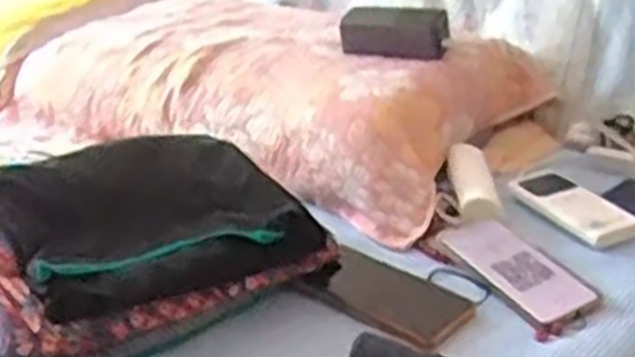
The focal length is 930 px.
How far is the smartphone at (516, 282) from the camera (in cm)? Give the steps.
Opposite edges: (460, 224), (574, 318)
Actual size across the line of sight ≈ 14.0 cm
Apparent size = √((574 - 460)² + (318 - 224)²) = 148 px
Distance from the camera = focal length × actual size / apparent size = 930 × 14.0 / 148 = 88.0 cm
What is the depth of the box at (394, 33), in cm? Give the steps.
Opposite edges: (339, 31), (449, 34)
Actual size across the line of sight ≈ 13.5 cm
Apparent size = √((449 - 339)² + (34 - 31)²) = 110 px
Distance from the camera = focal length × actual size / apparent size = 930 × 13.5 / 110 = 114.1 cm
